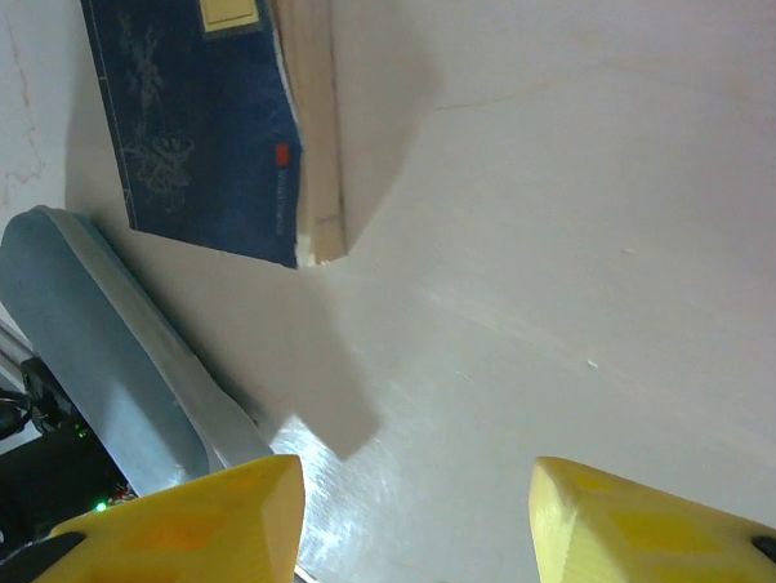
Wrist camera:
* **sideways offset of the grey-blue pouch near (103, 351) from fingertips (centimetres; positive means right):** -14.9
* **the book near (192, 120) horizontal side vs hand:** left
* **the grey-blue pouch near (103, 351) z distance from camera (centimetres):** 24.0
